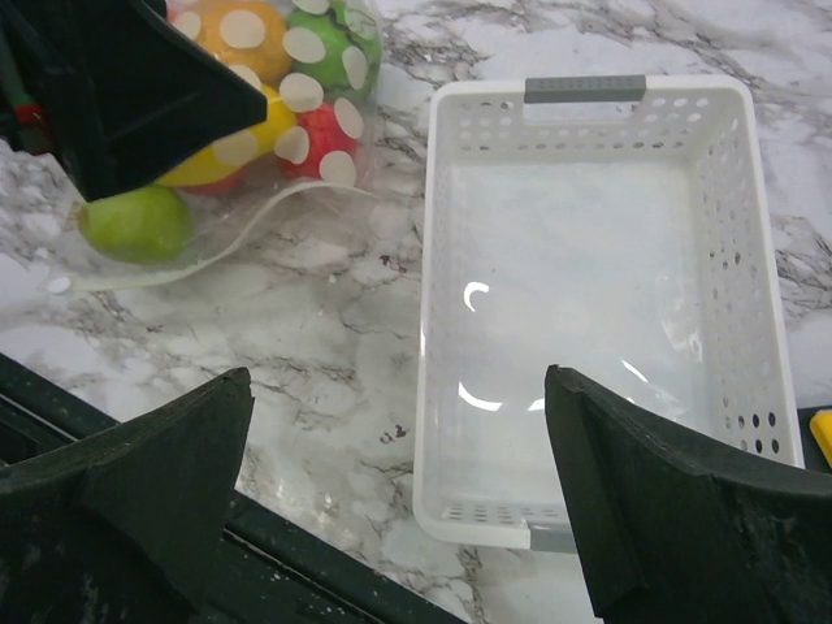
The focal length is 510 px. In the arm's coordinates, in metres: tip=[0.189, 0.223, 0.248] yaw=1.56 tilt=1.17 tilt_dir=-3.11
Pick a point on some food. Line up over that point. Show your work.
Food: pixel (333, 44)
Where the gripper would land: (449, 435)
Gap right in the picture ≈ -0.069 m
Gap up in the picture ≈ 0.267 m
Picture right, in the arm's axes = (cos(yaw), sin(yaw)) = (cos(1.56), sin(1.56)) = (0.011, 1.000)
Picture up, in the arm's axes = (-sin(yaw), cos(yaw)) = (-1.000, 0.011)
Move = gap right × picture right + gap up × picture up = -0.069 × (0.011, 1.000) + 0.267 × (-1.000, 0.011) = (-0.268, -0.066) m
Goal = tip + move = (0.189, 0.223) + (-0.268, -0.066) = (-0.079, 0.157) m
Length of the move = √((-0.268)² + (-0.066)²) = 0.276 m
Already lined up (within 0.02 m)? 0.276 ≥ 0.02, so no
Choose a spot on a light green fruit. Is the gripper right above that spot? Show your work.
Light green fruit: pixel (143, 226)
Where the gripper would land: (449, 435)
Gap right in the picture ≈ -0.202 m
Gap up in the picture ≈ 0.139 m
Picture right, in the arm's axes = (cos(yaw), sin(yaw)) = (cos(1.56), sin(1.56)) = (0.011, 1.000)
Picture up, in the arm's axes = (-sin(yaw), cos(yaw)) = (-1.000, 0.011)
Move = gap right × picture right + gap up × picture up = -0.202 × (0.011, 1.000) + 0.139 × (-1.000, 0.011) = (-0.141, -0.200) m
Goal = tip + move = (0.189, 0.223) + (-0.141, -0.200) = (0.048, 0.023) m
Length of the move = √((-0.141)² + (-0.200)²) = 0.245 m
Lined up (within 0.02 m)? 0.245 ≥ 0.02, so no
